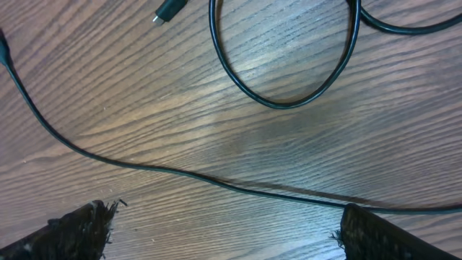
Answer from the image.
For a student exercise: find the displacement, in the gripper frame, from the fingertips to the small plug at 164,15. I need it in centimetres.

Approximately 5.3 centimeters left, 7.6 centimeters up and 13.7 centimeters forward.

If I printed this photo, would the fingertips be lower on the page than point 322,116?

Yes.

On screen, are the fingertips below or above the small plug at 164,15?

The fingertips appear below the small plug at 164,15 in the image.

